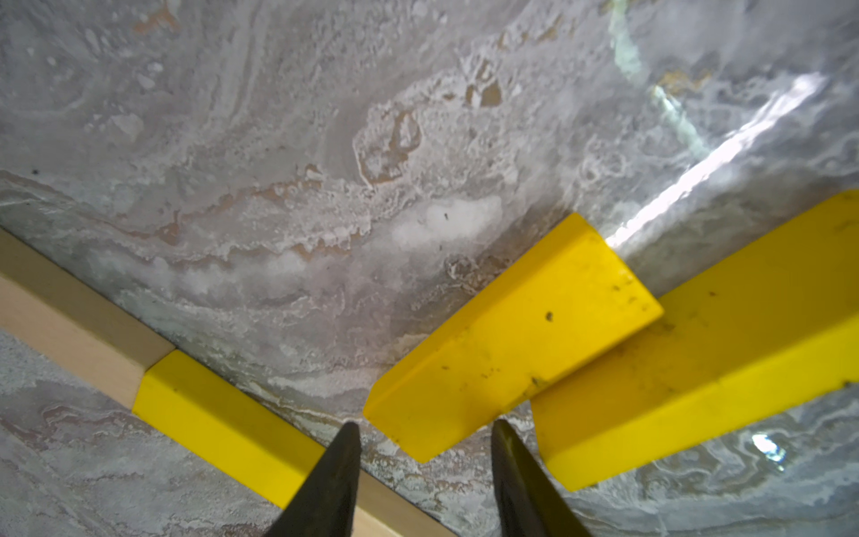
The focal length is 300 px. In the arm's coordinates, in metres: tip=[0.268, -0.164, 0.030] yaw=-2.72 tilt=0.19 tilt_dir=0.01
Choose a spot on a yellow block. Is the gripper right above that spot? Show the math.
Yellow block: at (753, 342)
Going straight down, the gripper lands at: (428, 422)
Error right in the picture ≈ 0.070 m
Error up in the picture ≈ 0.045 m
Picture right, in the arm's axes = (cos(yaw), sin(yaw)) = (cos(-2.72), sin(-2.72)) = (-0.912, -0.409)
Picture up, in the arm's axes = (-sin(yaw), cos(yaw)) = (0.409, -0.912)
Move = error right × picture right + error up × picture up = 0.070 × (-0.912, -0.409) + 0.045 × (0.409, -0.912) = (-0.045, -0.070) m
Target = tip + move = (0.268, -0.164) + (-0.045, -0.070) = (0.223, -0.234) m
Length of the move = √((-0.045)² + (-0.070)²) = 0.083 m
Lined up (within 0.02 m)? 0.083 ≥ 0.02, so no
